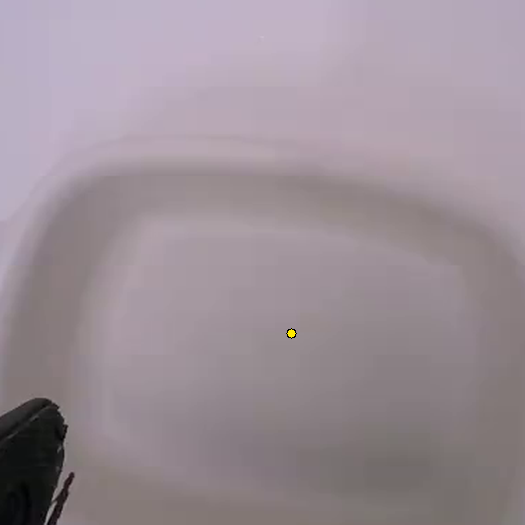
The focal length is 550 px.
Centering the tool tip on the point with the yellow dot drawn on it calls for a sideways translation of 0.5 inches left.
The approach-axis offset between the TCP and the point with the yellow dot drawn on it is 4.2 inches.
